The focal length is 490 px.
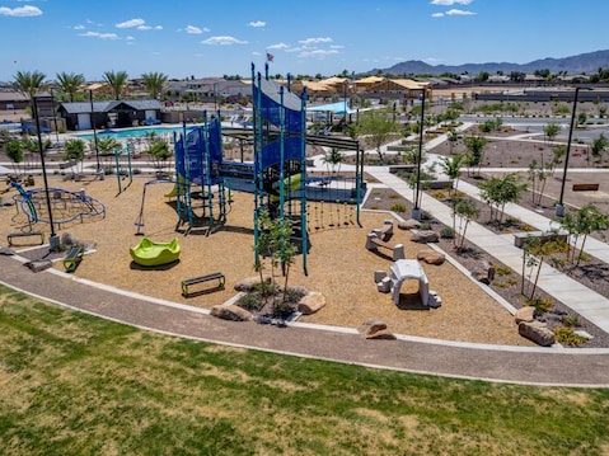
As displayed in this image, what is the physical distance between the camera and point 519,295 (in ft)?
60.4

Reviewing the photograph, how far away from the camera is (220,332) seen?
615 inches

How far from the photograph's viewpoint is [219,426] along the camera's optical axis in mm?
11144

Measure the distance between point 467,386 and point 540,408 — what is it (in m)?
1.72

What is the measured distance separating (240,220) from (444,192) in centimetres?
1557

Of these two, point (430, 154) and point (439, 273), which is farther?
point (430, 154)

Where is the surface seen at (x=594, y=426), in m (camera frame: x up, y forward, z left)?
(-4.52, 11.22, -6.61)

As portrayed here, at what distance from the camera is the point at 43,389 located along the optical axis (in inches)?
492

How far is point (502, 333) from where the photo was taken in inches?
615

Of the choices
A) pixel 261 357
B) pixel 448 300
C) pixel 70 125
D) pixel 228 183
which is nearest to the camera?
pixel 261 357

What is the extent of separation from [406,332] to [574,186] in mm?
26530

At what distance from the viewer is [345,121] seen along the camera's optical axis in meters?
73.4

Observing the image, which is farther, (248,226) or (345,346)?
(248,226)

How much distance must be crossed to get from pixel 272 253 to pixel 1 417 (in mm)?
10472

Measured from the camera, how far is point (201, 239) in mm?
25460

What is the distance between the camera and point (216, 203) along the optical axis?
32.0 meters

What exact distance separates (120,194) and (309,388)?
27.5 meters

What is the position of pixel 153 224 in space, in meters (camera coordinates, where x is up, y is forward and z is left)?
(0.23, 28.30, 8.86)

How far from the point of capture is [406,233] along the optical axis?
26.2m

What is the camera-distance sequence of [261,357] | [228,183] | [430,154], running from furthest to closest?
[430,154] > [228,183] > [261,357]

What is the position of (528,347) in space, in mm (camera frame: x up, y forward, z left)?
(-3600, 14785, -6739)

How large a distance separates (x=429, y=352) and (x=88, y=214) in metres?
23.5
